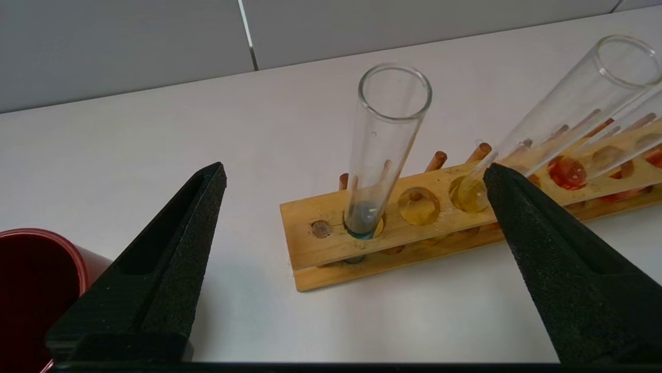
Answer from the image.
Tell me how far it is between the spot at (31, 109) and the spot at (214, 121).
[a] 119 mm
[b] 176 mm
b
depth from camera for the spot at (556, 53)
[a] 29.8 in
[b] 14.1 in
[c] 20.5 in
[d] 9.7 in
b
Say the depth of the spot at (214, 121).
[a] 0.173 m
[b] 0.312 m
b
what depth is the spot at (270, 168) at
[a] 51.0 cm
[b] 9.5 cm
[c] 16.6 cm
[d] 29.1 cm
d
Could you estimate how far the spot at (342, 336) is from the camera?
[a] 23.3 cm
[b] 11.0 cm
a
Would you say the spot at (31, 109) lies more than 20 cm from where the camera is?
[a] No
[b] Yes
b
